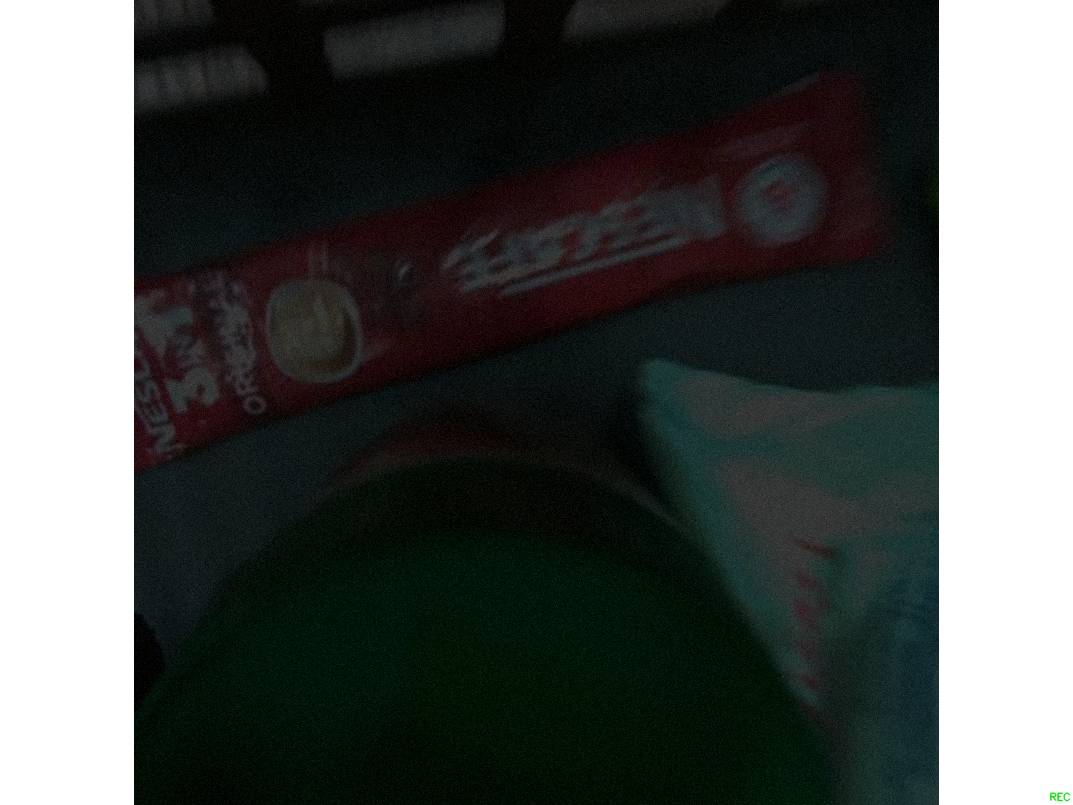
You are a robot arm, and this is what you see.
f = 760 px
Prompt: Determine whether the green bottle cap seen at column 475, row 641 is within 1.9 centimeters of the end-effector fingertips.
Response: No

